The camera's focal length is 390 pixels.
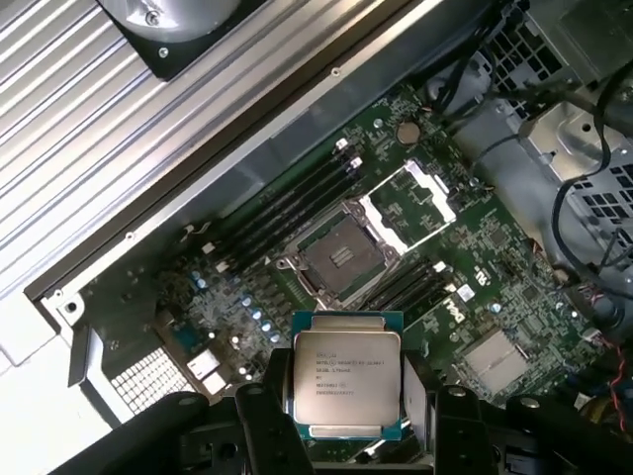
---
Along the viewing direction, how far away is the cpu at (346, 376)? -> around 15.5 centimeters
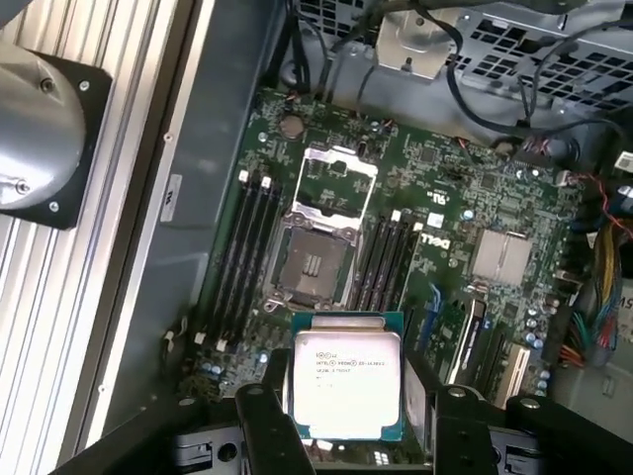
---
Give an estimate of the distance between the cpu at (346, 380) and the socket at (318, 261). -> around 20.0 centimeters
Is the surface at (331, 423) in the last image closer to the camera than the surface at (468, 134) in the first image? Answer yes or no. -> yes
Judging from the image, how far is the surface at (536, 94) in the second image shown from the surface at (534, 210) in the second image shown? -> around 9.8 centimeters
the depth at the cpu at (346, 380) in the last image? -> around 15.4 centimeters
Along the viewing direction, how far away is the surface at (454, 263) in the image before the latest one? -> around 35.1 centimeters
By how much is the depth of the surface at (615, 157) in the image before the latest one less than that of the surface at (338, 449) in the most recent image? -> 6.3 centimeters
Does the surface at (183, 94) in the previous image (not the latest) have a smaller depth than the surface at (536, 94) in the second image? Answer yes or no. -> no
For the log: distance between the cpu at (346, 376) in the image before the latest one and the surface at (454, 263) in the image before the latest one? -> around 22.8 centimeters
